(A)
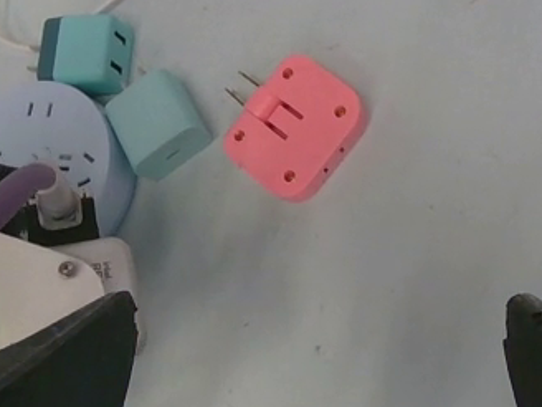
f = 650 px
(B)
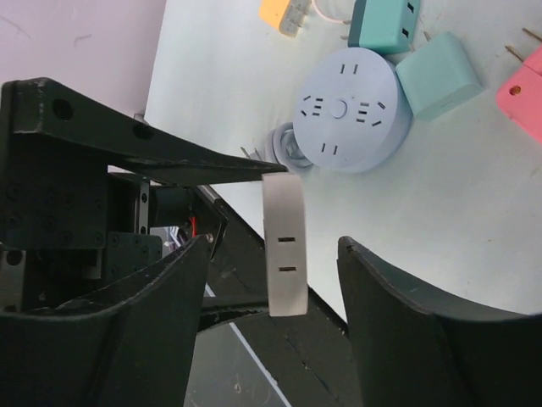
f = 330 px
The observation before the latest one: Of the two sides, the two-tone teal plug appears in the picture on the left.
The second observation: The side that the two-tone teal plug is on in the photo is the right.
